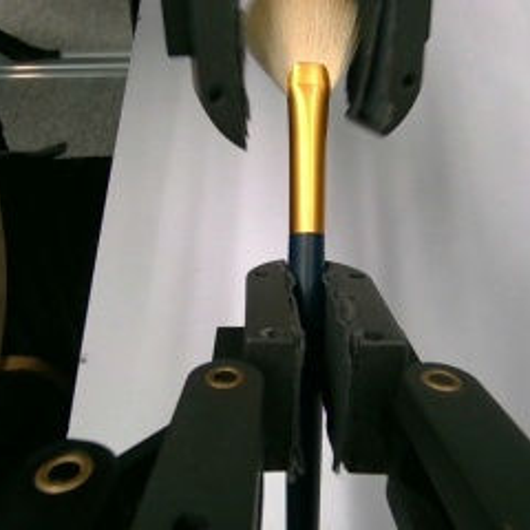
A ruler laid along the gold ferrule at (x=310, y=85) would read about 31 mm.
